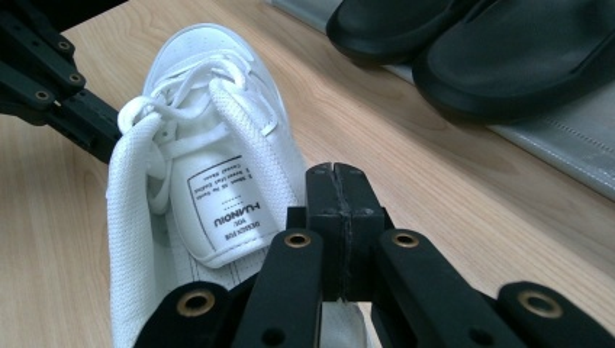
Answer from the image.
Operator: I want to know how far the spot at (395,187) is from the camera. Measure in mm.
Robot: 196 mm
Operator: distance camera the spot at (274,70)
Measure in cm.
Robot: 28.0 cm
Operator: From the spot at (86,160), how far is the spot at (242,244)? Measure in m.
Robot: 0.207 m
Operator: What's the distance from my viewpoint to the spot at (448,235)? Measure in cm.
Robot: 17.4 cm
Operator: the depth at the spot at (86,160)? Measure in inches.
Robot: 10.0 in
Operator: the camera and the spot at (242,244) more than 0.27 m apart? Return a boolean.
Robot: false
